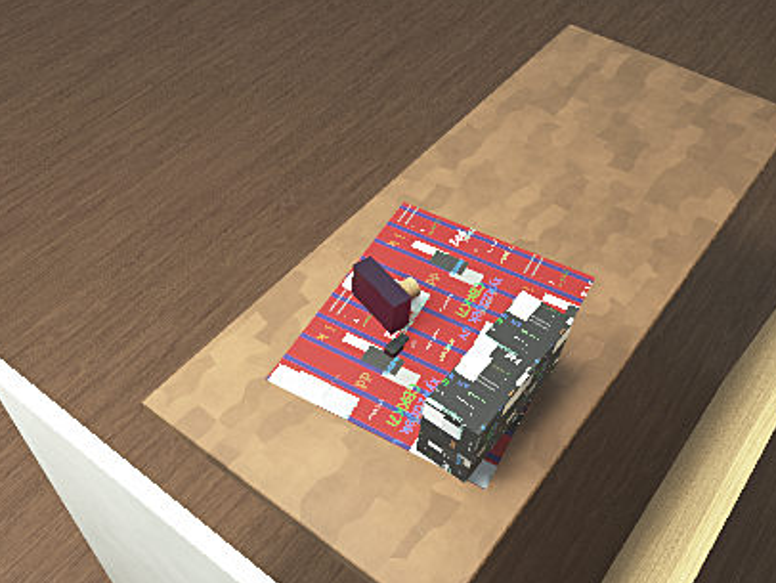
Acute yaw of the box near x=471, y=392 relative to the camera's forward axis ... 33 degrees
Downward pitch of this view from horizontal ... 48 degrees
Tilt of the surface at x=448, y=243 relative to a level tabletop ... 0 degrees
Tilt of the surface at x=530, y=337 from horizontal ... 0 degrees
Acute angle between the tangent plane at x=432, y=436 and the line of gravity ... 0 degrees
